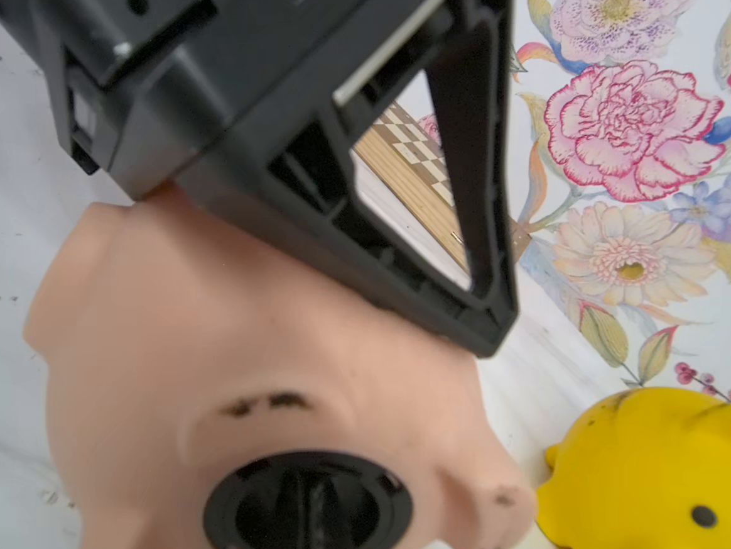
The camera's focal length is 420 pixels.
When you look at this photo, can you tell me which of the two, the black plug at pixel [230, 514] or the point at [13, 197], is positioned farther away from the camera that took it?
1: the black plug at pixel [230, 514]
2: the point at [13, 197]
2
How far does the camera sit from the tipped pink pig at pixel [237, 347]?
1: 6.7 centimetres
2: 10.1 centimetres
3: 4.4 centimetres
1
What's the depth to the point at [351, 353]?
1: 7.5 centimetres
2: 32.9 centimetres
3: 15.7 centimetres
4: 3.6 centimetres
1
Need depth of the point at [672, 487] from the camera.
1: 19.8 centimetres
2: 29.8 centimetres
1
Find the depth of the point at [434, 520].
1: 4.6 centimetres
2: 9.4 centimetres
2
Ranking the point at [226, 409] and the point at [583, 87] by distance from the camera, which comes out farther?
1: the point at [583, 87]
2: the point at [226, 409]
1
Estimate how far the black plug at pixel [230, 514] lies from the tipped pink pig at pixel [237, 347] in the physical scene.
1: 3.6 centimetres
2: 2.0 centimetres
1
